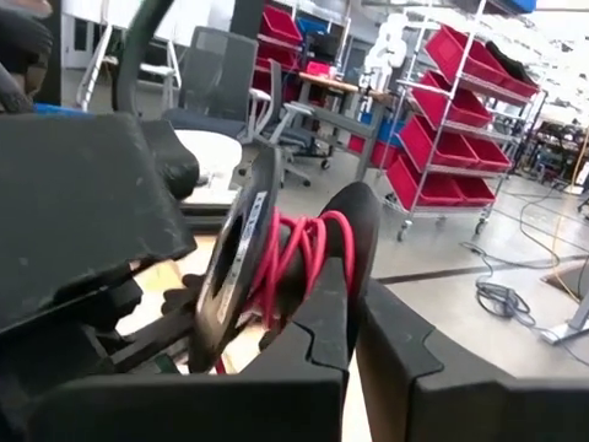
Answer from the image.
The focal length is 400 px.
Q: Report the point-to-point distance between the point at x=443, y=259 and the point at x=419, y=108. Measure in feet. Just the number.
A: 3.7
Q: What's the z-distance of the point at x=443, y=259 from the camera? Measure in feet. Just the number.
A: 9.2
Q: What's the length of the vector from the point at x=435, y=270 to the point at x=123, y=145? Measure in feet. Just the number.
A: 8.9
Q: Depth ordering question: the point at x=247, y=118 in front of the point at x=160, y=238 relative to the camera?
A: nope
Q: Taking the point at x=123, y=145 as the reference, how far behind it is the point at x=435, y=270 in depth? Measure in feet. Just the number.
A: 8.2
